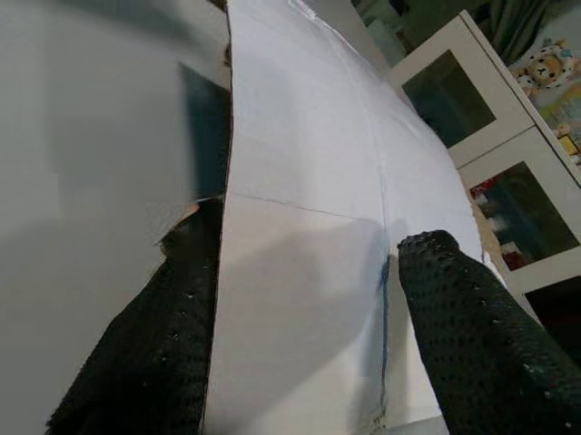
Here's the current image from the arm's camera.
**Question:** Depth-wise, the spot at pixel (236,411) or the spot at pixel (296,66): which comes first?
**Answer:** spot at pixel (236,411)

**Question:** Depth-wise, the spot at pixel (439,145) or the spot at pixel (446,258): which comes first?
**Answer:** spot at pixel (446,258)

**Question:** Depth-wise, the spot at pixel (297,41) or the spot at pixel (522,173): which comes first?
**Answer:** spot at pixel (297,41)

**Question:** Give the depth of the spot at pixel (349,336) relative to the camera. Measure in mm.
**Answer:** 93

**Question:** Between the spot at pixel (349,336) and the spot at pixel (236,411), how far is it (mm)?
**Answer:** 35

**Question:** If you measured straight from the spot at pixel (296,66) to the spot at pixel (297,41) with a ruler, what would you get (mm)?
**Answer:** 16

